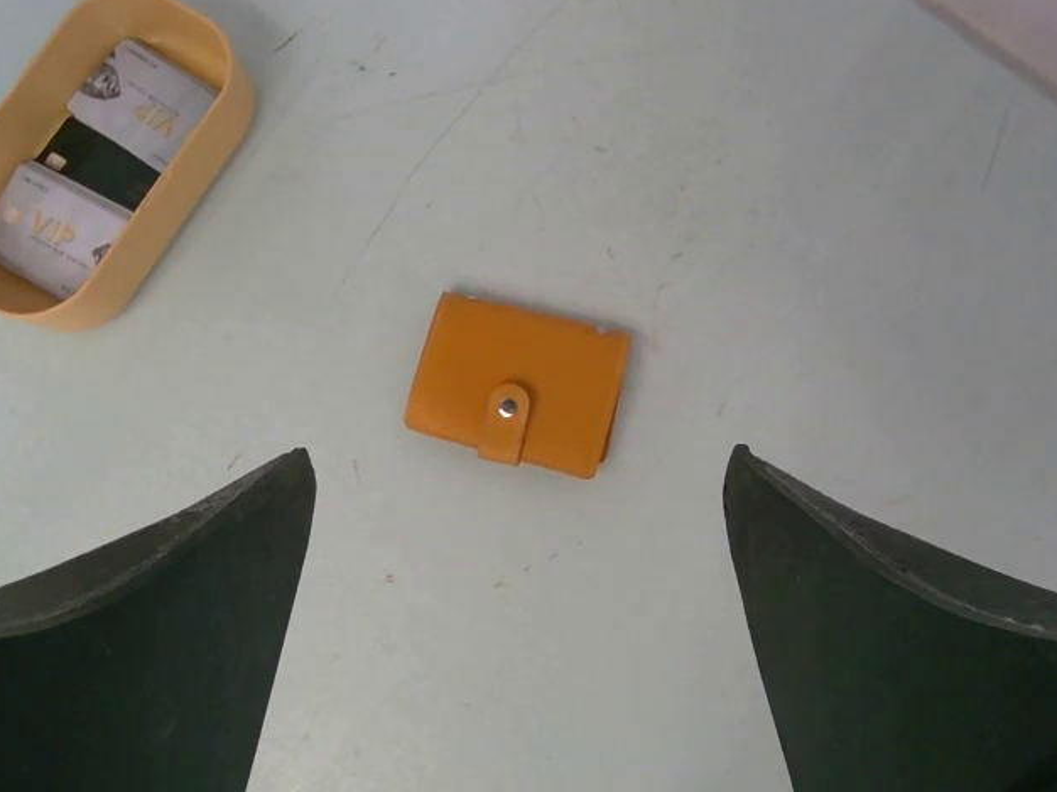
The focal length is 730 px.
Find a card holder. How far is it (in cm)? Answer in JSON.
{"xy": [515, 387], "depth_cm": 37.4}
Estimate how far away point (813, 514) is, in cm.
10.8
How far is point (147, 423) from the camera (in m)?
0.393
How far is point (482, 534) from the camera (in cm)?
38.1
